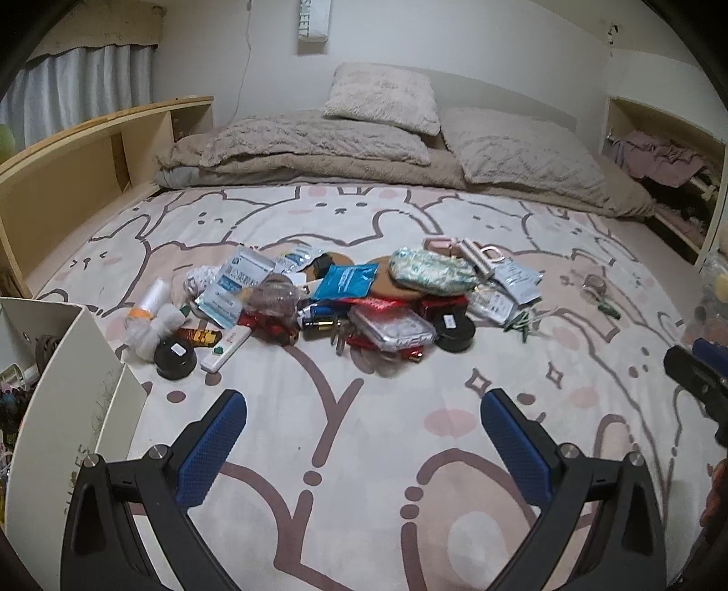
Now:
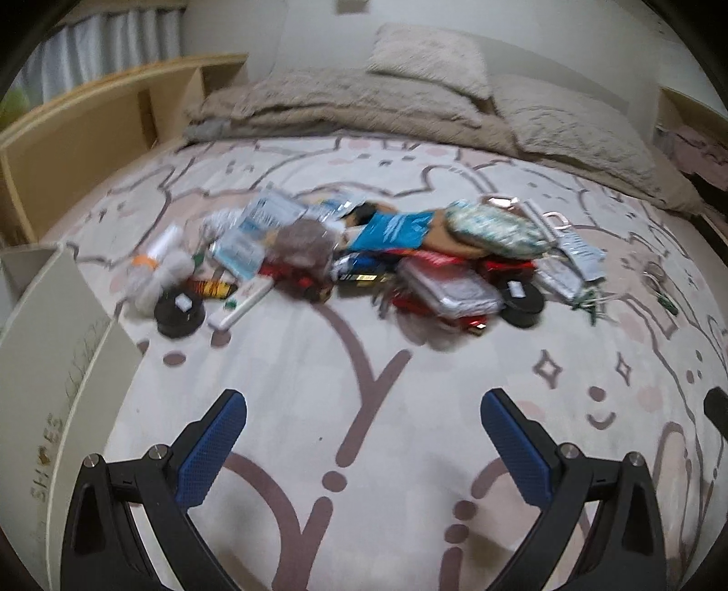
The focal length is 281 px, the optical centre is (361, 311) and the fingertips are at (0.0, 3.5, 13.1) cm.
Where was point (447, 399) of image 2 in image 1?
[392, 413]
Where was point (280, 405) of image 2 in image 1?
[267, 426]
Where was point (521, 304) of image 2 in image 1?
[453, 334]
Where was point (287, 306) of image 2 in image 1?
[264, 350]
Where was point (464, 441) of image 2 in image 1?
[408, 443]
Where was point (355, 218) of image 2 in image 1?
[314, 270]
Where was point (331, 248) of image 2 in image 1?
[296, 301]
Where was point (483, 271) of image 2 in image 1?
[422, 309]
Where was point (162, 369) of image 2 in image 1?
[166, 405]
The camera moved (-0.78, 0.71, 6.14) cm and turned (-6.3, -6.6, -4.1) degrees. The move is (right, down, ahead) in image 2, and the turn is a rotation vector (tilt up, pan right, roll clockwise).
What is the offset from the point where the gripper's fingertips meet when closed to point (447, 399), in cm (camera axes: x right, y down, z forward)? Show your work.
In image 1: (392, 413)
Lens distortion: too large to triangulate
Estimated depth: about 17.1 cm
Right of the camera: about 5.6 cm
Down from the camera: about 5.7 cm
From the fingertips = (right, down, depth) - fingertips = (5.6, 5.7, 17.1) - (0.0, 3.5, 13.1) = (5.6, 2.2, 4.0) cm
Between the fingers? no
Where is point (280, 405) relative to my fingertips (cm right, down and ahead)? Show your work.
In image 1: (267, 426)
Lens distortion: too large to triangulate
Estimated depth: about 16.9 cm
Right of the camera: about -5.3 cm
Down from the camera: about 6.1 cm
From the fingertips = (right, down, depth) - fingertips = (-5.3, 6.1, 16.9) - (0.0, 3.5, 13.1) = (-5.3, 2.6, 3.8) cm
Between the fingers? no
